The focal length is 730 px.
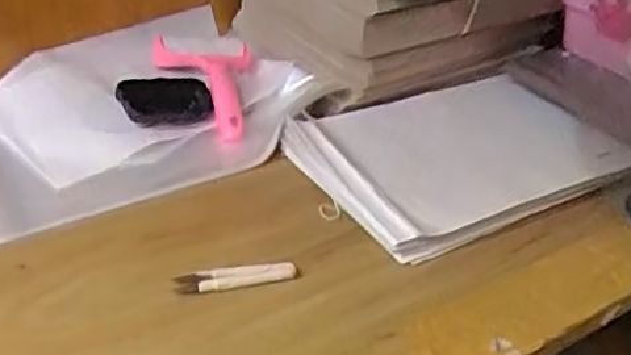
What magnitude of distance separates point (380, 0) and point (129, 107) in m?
0.290

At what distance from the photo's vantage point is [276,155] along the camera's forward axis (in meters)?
0.783

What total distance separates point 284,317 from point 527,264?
23.4 centimetres

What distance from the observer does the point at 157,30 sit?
894 mm

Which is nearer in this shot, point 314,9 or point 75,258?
point 75,258

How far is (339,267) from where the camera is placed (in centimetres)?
65.0

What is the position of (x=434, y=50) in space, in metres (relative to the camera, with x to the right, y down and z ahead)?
(0.138, -0.148, 0.851)

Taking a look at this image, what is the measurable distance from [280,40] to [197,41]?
0.377 feet

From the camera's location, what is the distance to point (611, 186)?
2.503 ft

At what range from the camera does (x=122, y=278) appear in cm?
61.0

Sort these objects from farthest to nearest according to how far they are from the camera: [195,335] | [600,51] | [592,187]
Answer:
[600,51] → [592,187] → [195,335]

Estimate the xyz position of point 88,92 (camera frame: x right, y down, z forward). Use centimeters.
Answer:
(-25.7, -9.6, 82.7)

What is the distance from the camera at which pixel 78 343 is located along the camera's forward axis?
550mm

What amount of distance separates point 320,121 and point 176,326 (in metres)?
0.313

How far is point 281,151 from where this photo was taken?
0.784m

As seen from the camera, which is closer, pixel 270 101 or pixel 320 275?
pixel 320 275

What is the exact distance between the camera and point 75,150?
2.505 feet

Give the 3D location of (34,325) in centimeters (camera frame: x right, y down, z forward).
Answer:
(-21.4, 11.3, 55.8)

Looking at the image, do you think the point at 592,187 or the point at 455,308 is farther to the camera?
the point at 592,187

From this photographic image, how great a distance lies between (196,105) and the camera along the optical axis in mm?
837

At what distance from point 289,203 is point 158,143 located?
0.167 metres

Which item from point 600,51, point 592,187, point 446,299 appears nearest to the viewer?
point 446,299

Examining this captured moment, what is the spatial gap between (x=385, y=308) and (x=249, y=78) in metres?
0.394
